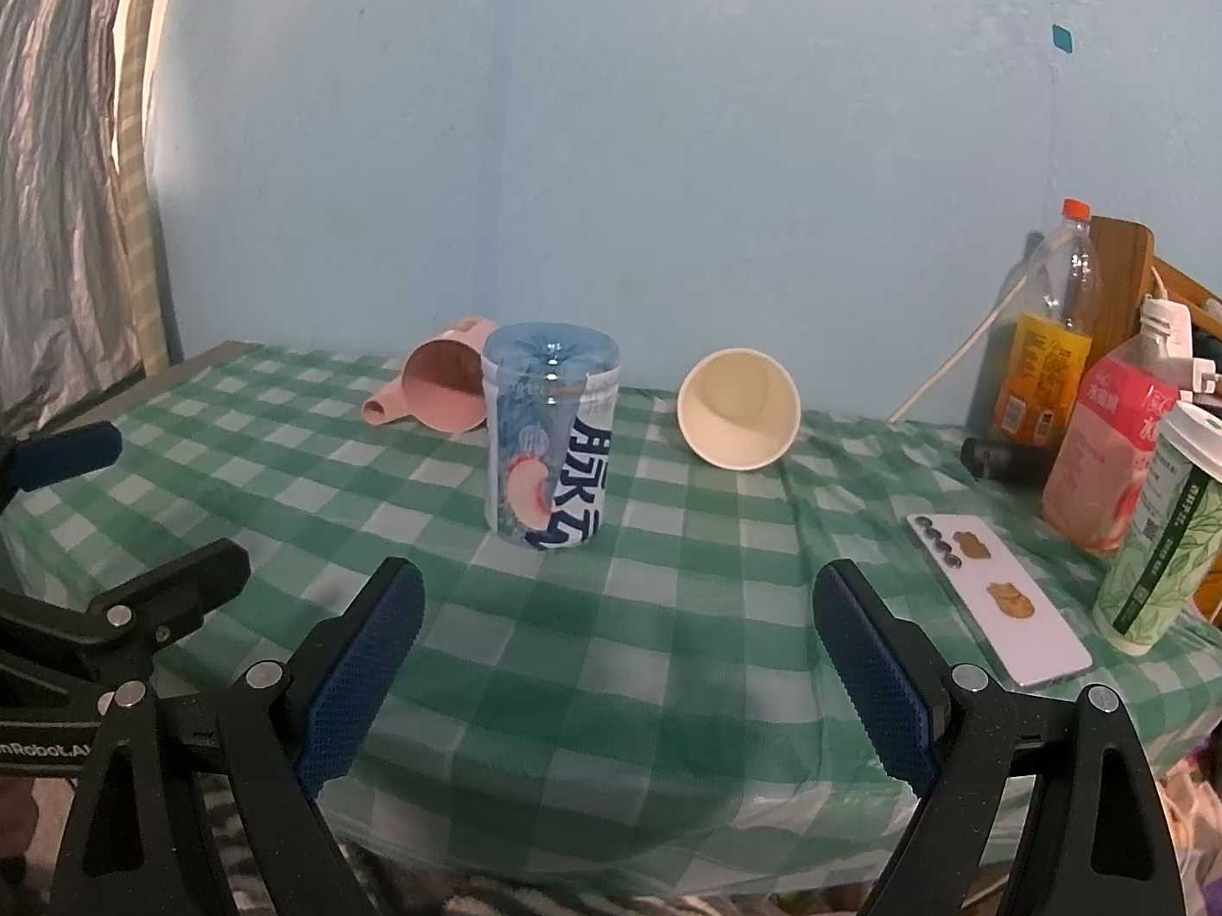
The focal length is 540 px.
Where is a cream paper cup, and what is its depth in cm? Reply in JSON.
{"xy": [738, 410], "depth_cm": 38.6}
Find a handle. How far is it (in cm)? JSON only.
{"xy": [440, 387], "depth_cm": 40.0}
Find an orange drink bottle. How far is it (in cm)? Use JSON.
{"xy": [1049, 348], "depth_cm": 36.6}
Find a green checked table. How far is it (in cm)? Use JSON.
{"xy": [686, 641], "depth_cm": 22.4}
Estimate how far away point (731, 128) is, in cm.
41.6
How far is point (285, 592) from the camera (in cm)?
21.2
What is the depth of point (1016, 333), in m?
0.411
